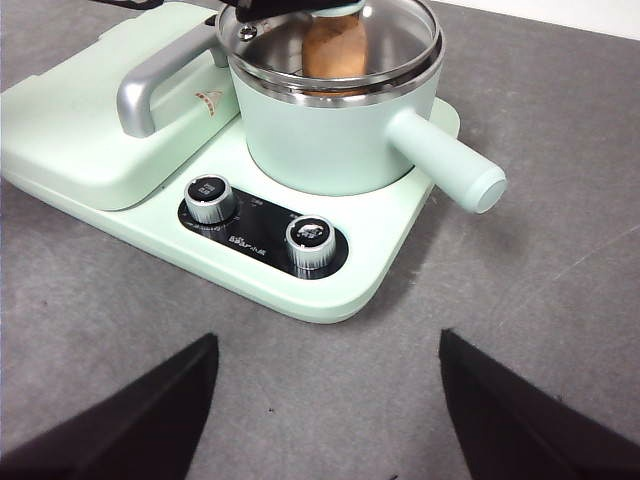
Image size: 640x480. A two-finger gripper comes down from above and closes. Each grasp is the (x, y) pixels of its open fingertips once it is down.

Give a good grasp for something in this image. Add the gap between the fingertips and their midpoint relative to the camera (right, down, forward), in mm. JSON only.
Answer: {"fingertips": [[272, 249], [349, 244]], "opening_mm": 53, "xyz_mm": [-12, 6, 311]}

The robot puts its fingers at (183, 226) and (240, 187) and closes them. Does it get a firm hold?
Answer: Yes

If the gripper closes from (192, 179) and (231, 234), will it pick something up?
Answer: Yes

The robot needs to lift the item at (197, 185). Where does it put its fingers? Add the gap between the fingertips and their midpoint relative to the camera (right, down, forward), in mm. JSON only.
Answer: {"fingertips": [[183, 183], [244, 227]], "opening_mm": 69, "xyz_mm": [-86, -25, 336]}

